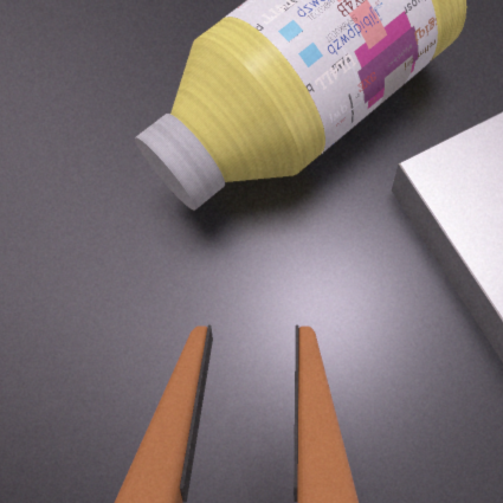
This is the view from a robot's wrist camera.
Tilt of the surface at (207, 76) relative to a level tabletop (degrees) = 34
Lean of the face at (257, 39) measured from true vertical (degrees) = 89
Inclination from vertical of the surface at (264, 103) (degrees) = 44
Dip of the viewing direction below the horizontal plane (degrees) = 68
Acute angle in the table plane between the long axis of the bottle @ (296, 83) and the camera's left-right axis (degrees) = 41
